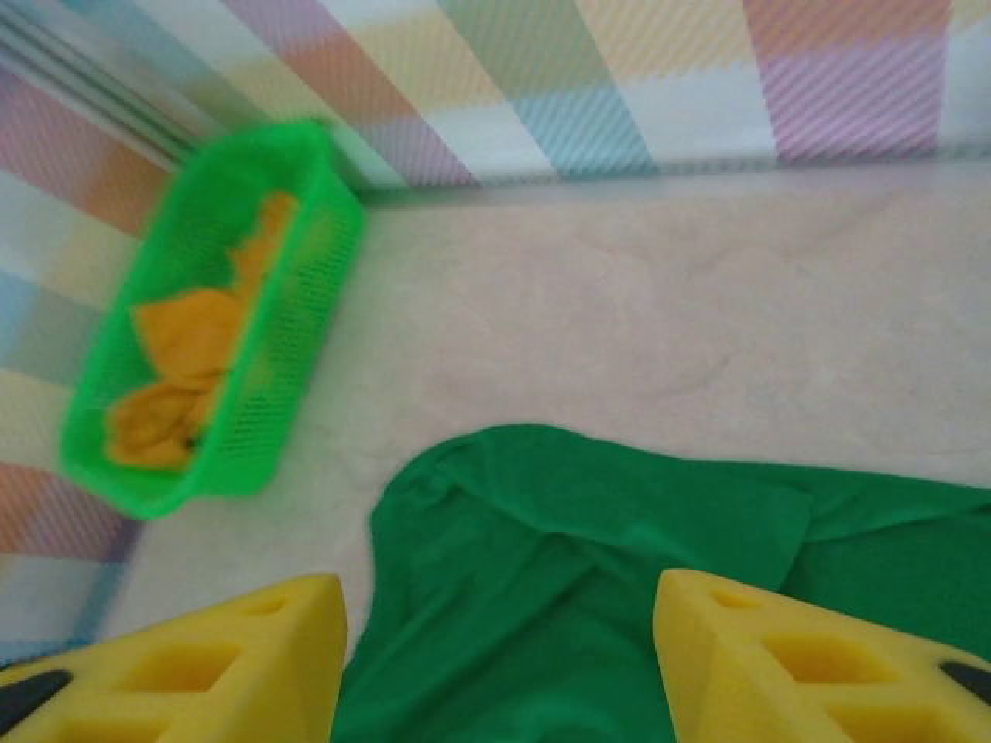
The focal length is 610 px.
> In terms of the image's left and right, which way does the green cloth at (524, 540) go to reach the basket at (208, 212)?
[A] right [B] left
[B]
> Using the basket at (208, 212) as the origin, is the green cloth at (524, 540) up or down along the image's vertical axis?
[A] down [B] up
[A]
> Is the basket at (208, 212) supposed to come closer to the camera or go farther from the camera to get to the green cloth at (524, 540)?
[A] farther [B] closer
[B]
